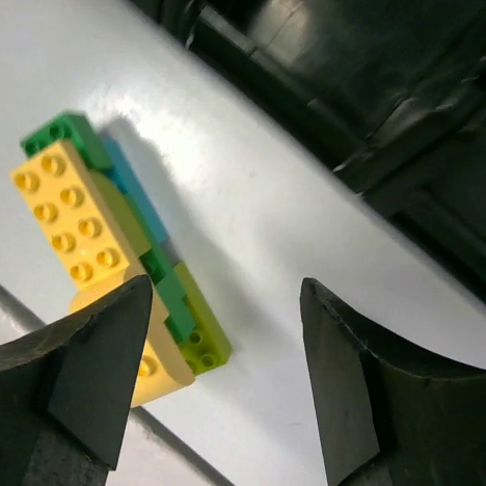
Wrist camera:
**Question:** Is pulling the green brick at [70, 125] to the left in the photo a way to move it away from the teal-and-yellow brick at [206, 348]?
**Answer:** Yes

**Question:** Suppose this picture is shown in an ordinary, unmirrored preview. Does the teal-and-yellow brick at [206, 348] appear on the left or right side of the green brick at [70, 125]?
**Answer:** Right

